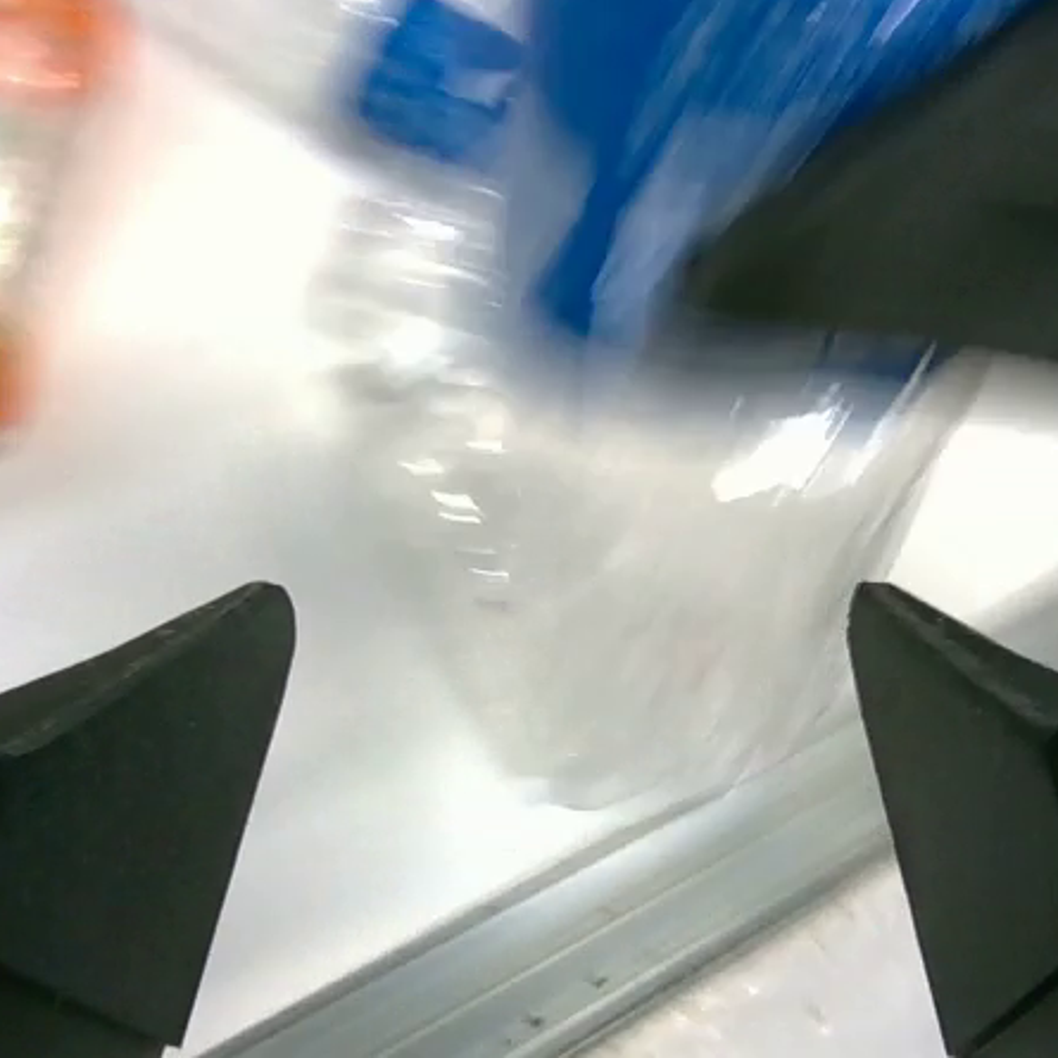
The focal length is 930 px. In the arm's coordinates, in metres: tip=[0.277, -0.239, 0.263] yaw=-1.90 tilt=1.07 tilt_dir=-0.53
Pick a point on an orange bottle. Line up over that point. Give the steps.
Orange bottle: at (17, 41)
Where the gripper would land: (375, 626)
Offset right in the image ≈ -0.143 m
Offset up in the image ≈ 0.213 m
Image right, in the arm's axes = (cos(yaw), sin(yaw)) = (cos(-1.90), sin(-1.90)) = (-0.323, -0.946)
Image up, in the arm's axes = (-sin(yaw), cos(yaw)) = (0.946, -0.323)
Move = offset right * image right + offset up * image up = -0.143 * (-0.323, -0.946) + 0.213 * (0.946, -0.323) = (0.248, 0.066) m
New position = tip + move = (0.277, -0.239) + (0.248, 0.066) = (0.525, -0.173) m
Distance to move = sqrt(0.248^2 + 0.066^2) = 0.257 m
Lined up already (within 0.02 m)? 0.257 >= 0.02, so no
